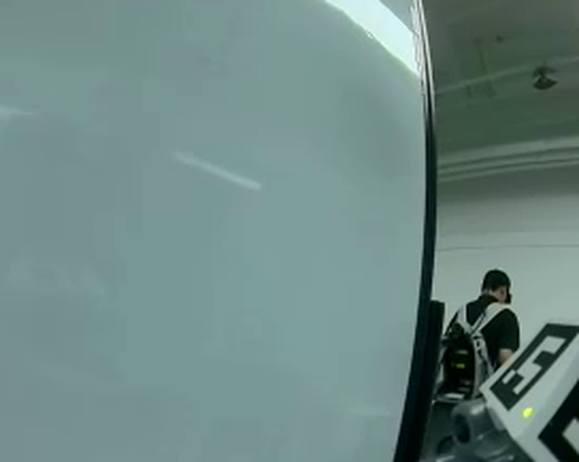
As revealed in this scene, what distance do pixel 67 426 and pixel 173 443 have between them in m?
0.06

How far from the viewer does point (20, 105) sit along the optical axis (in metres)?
0.12

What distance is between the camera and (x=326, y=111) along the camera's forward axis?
0.847 ft

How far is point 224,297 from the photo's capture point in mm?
172

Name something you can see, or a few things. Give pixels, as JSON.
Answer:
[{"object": "person", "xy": [480, 335]}]

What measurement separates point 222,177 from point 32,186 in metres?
0.10

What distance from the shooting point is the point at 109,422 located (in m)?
0.12

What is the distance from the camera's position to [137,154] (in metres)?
0.15

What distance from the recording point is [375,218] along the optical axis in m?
0.28

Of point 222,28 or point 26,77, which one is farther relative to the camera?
point 222,28

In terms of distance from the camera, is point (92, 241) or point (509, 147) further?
point (509, 147)

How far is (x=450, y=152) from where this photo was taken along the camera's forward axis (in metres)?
3.21

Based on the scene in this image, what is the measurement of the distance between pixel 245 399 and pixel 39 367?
0.12 m

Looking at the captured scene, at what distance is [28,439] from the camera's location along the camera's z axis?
8.9 cm

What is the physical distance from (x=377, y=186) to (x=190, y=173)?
0.559 ft

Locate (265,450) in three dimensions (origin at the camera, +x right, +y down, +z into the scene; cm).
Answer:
(-1.2, 13.8, 17.2)

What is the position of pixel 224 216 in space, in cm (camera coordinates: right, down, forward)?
(-3.6, -0.9, 18.0)

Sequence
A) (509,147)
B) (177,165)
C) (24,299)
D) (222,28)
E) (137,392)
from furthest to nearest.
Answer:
1. (509,147)
2. (222,28)
3. (177,165)
4. (137,392)
5. (24,299)
